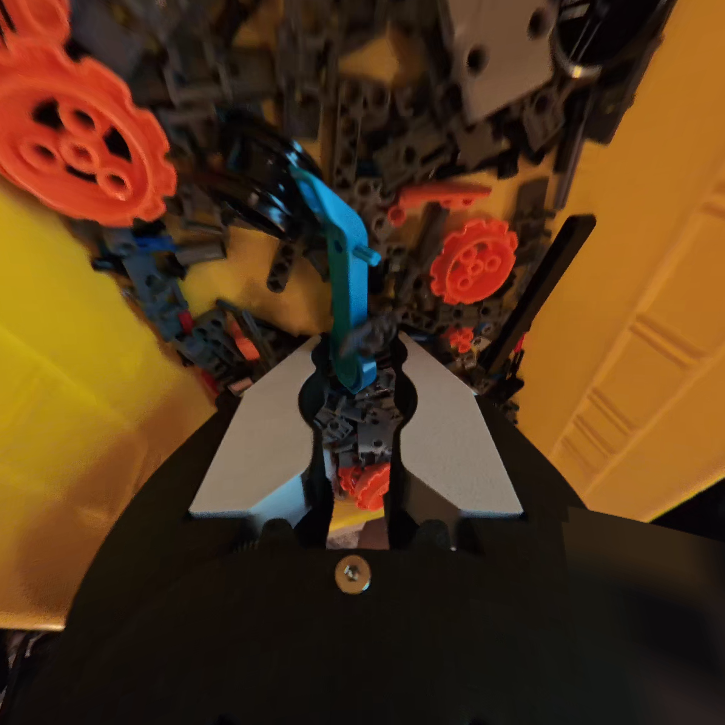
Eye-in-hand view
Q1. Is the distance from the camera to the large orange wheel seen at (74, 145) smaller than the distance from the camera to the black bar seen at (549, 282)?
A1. Yes.

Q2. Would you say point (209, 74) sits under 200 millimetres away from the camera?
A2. Yes.

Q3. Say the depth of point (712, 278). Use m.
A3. ~0.094 metres.

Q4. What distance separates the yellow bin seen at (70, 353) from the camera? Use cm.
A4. ~9.0 centimetres.

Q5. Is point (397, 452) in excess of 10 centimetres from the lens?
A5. No.

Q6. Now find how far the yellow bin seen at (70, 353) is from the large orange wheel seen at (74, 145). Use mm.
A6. ~55 millimetres.

